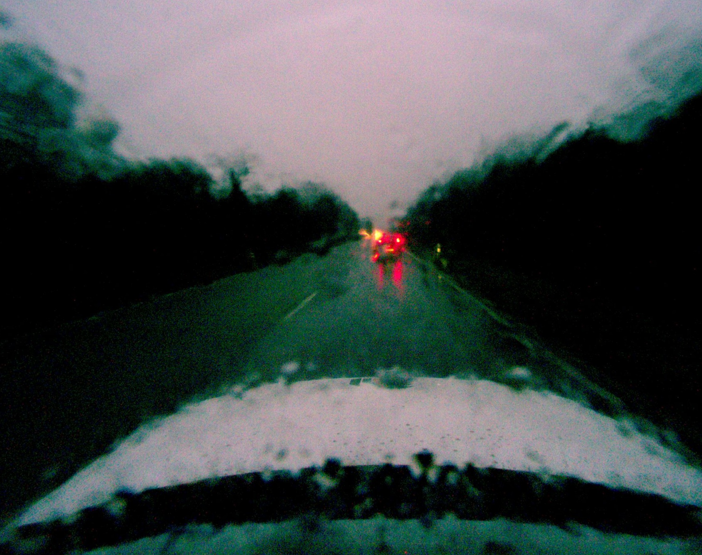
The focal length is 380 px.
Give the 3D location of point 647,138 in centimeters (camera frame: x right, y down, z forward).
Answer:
(745, -343, 886)

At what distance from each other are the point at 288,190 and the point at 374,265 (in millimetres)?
22213

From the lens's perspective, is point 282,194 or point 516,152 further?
point 282,194

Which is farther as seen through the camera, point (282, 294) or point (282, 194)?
point (282, 194)

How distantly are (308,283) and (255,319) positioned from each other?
5.25 metres

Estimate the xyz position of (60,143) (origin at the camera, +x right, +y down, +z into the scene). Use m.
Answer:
(-10.99, -5.05, 14.85)

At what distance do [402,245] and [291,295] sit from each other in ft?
48.8

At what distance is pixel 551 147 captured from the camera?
21.3 m

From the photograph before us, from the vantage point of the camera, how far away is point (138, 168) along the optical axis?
1790 cm

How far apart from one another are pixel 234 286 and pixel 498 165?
17.5m

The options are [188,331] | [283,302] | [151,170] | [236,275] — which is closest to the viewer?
[188,331]

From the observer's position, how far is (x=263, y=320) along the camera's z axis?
729 centimetres

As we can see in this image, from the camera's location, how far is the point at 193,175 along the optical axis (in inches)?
827

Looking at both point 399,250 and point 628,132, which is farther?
point 399,250

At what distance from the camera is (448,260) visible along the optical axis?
18563mm

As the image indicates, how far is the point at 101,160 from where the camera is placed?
1428 cm

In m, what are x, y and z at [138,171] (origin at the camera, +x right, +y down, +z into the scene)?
(-9.81, -4.89, 18.03)

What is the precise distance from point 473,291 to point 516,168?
52.1 ft

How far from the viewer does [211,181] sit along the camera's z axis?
25111 millimetres

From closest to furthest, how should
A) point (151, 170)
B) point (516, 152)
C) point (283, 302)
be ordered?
point (283, 302) < point (151, 170) < point (516, 152)

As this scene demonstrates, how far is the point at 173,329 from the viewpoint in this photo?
680 cm

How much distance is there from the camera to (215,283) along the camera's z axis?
1344 centimetres

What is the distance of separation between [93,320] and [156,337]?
8.18ft
